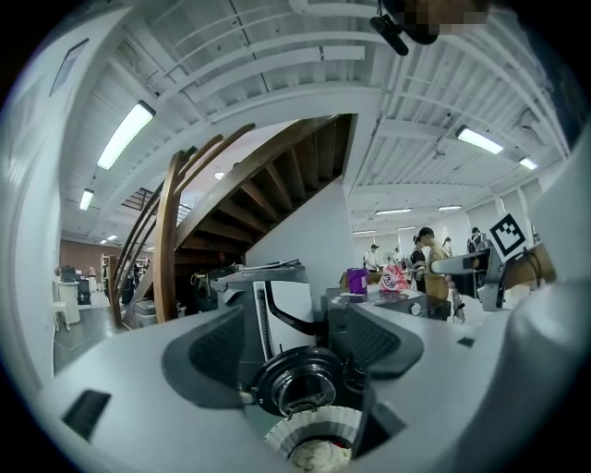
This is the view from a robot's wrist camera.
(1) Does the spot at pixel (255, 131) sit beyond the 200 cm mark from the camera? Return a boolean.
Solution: False
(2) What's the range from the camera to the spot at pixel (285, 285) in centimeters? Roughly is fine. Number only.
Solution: 86
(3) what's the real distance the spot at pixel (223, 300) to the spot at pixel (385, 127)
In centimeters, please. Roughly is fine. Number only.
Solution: 222
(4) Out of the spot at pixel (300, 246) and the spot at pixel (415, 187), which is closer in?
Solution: spot at pixel (300, 246)
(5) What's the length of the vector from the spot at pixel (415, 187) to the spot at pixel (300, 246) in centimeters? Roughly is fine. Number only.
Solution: 305
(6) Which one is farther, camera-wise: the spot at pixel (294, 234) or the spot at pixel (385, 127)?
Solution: spot at pixel (294, 234)
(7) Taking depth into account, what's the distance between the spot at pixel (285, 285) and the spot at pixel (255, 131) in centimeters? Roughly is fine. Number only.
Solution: 139
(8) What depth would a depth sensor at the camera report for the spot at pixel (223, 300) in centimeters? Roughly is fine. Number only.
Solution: 81
